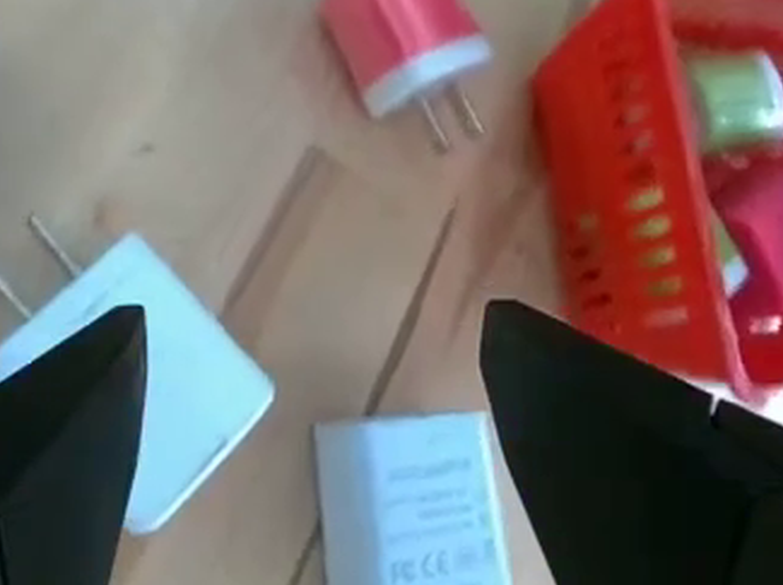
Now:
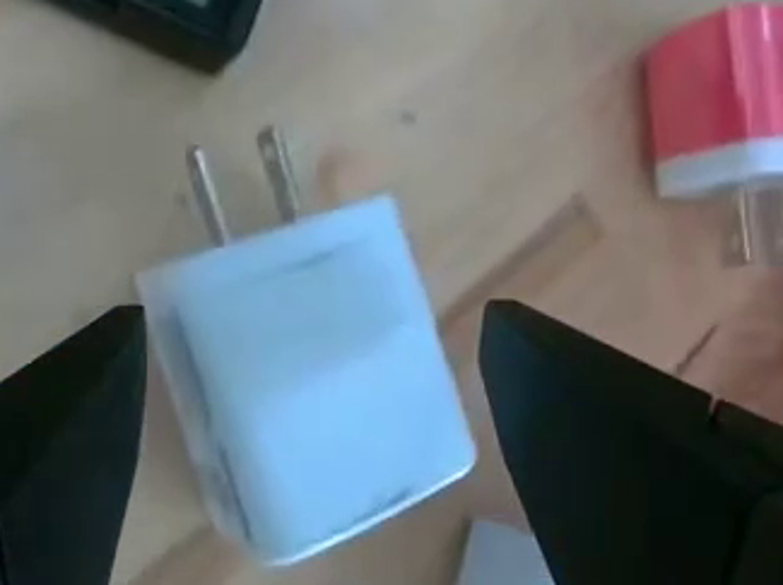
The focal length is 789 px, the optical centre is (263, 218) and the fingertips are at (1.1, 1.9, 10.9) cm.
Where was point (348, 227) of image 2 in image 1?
[112, 269]
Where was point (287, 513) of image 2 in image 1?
[139, 491]
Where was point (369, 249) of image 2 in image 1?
[136, 277]
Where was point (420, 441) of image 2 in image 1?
[224, 400]
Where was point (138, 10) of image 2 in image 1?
out of view
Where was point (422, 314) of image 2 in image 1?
[194, 311]
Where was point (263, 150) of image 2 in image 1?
[35, 232]
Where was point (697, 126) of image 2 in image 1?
[375, 58]
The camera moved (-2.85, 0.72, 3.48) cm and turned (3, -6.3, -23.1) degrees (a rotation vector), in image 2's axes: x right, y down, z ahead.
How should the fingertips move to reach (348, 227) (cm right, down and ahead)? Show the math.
Same point in image 1: (112, 269)
Lens distortion: small
Corrected for the turn = (112, 269) rotated by (-3, 6.3, 23.1) degrees = (182, 263)
Parallax in x = 182 − 348 = -166 px
Pixels from centre = 182 − 263 = -81 px
Depth = (focal length × move right − pixels from centre × move ahead) / parallax = (789 × (-2.85) − (-81) × 3.48) / (-166) = (-2248.65 − (-281.88)) / (-166) = -1966.77 / (-166) = 11.8 cm
Right of the camera = (x − centre x) × depth / focal length = (348 − 263) × 11.8 / 789 = 1.3 cm
Down from the camera = (y − centre y) × depth / focal length = (227 − 218) × 11.8 / 789 = 0.1 cm
Offset = (right, down, depth) − fingertips = (1.3, 0.1, 11.8) − (1.1, 1.9, 10.9) = (0.2, -1.8, 0.9) cm
Between the fingers? no
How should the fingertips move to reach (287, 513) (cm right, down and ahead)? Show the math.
Same point in image 1: (139, 491)
Lens distortion: small
Corrected for the turn = (139, 491) rotated by (-3, 6.3, 23.1) degrees = (118, 478)
Parallax in x = 118 − 287 = -169 px
Pixels from centre = 118 − 263 = -145 px
Depth = (focal length × move right − pixels from centre × move ahead) / parallax = (789 × (-2.85) − (-145) × 3.48) / (-169) = (-2248.65 − (-504.6)) / (-169) = -1744.05 / (-169) = 10.3 cm
Right of the camera = (x − centre x) × depth / focal length = (287 − 263) × 10.3 / 789 = 0.3 cm
Down from the camera = (y − centre y) × depth / focal length = (513 − 218) × 10.3 / 789 = 3.9 cm
Offset = (right, down, depth) − fingertips = (0.3, 3.9, 10.3) − (1.1, 1.9, 10.9) = (-0.8, 2.0, -0.6) cm
Between the fingers? maybe
